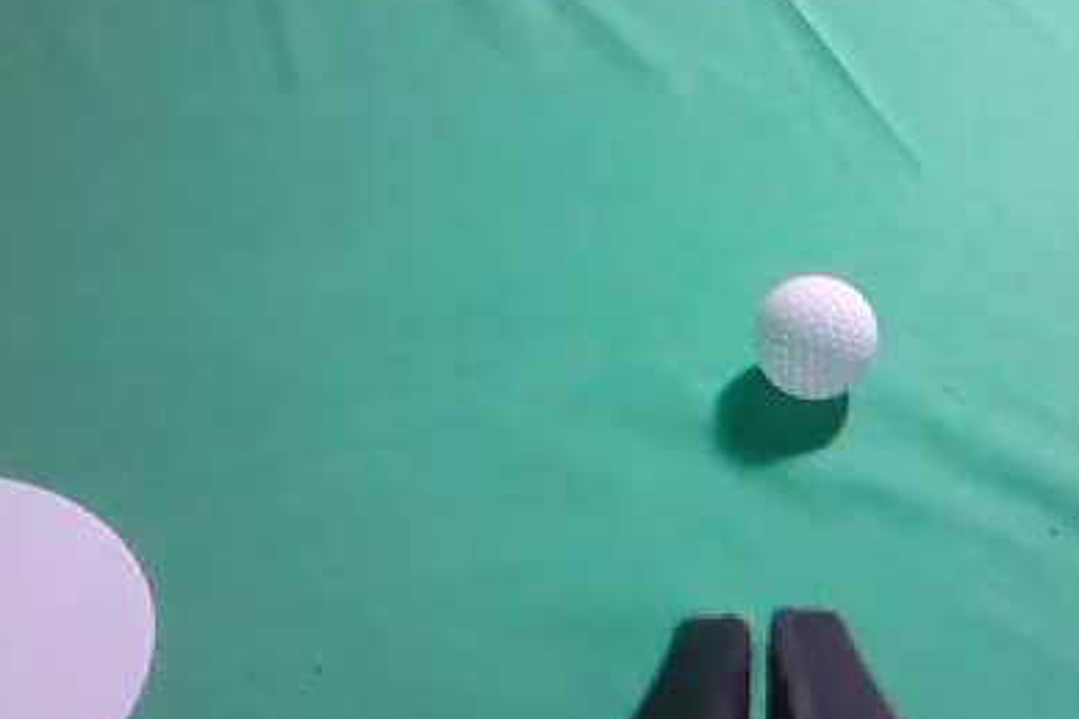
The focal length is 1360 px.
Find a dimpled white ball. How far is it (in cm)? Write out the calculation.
Position in the image: (814, 328)
Endpoints: (755, 337), (877, 337)
Apparent size = 877 - 755 = 122 px
Real size ≈ 3.8 cm
Depth = focal length * real size / apparent size = 1360 * 3.8 / 122 = 42.4 cm
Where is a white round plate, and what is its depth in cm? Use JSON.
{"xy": [1, 601], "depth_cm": 35.8}
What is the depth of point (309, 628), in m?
0.37
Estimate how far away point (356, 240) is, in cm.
48.0
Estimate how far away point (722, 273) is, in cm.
48.3
